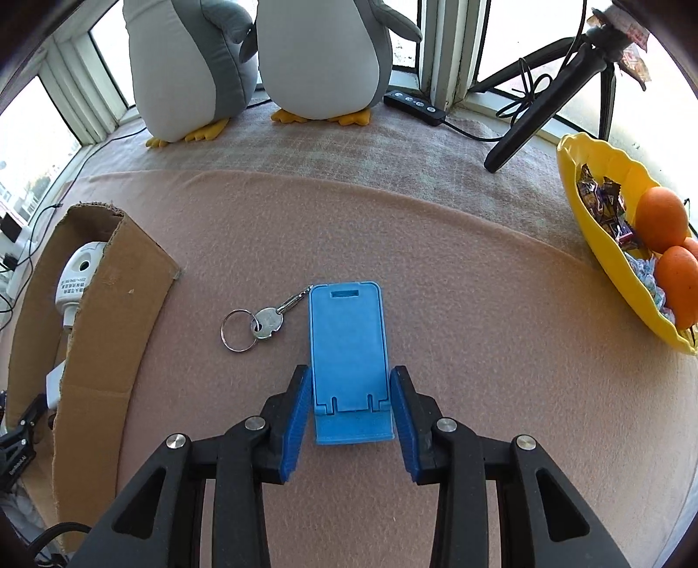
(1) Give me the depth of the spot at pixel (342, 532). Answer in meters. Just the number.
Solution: 0.101
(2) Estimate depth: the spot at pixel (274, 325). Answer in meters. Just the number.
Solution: 0.142
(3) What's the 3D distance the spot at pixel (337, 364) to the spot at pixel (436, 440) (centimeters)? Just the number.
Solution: 5.9
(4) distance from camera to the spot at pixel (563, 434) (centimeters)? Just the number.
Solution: 10.8
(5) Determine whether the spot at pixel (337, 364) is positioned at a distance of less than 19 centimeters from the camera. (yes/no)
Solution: yes
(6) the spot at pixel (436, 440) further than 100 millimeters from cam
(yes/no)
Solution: no
